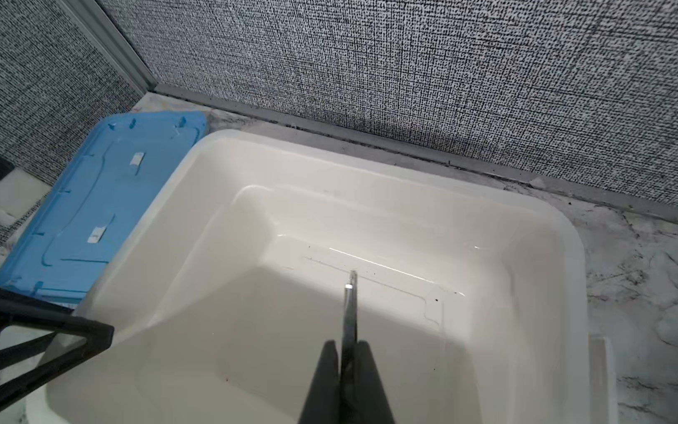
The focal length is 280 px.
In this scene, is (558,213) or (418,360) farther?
(418,360)

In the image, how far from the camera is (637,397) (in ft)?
0.895

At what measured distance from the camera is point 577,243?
0.601ft

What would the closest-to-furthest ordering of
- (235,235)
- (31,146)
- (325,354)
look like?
(325,354) → (235,235) → (31,146)

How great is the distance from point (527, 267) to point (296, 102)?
1.463ft

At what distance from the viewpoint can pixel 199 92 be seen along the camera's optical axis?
2.025ft

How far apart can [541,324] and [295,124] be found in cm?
46.3

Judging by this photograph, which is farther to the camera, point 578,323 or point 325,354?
point 578,323

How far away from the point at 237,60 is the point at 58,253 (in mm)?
407

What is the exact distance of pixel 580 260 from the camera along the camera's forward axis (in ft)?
0.587

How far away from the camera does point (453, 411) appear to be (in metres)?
0.290

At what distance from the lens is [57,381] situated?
200mm

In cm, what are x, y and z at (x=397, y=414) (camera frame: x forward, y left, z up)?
(29.8, -6.1, -19.6)

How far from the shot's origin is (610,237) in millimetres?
337

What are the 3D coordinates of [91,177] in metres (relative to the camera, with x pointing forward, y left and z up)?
(0.511, 0.442, 0.059)

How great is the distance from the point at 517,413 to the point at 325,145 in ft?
1.295

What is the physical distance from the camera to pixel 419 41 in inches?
13.37
